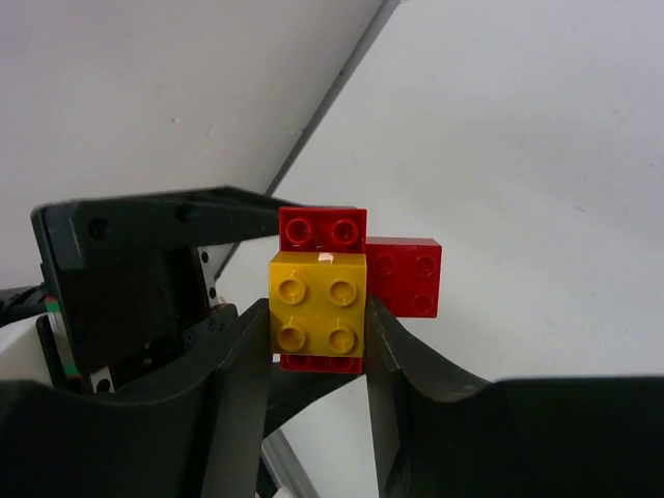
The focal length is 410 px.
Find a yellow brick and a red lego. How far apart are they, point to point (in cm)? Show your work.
Yellow brick: at (316, 287), depth ~ 13.1 cm
Red lego: at (307, 228), depth ~ 14.6 cm
Offset across the image ~ 2.0 cm
Depth offset = 14.6 - 13.1 = 1.5 cm
Total distance = sqrt(offset across the image**2 + depth offset**2) = sqrt(2.0**2 + 1.5**2) = 2.5 cm
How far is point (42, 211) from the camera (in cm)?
13.3
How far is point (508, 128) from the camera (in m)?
0.445
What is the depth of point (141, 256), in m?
0.151
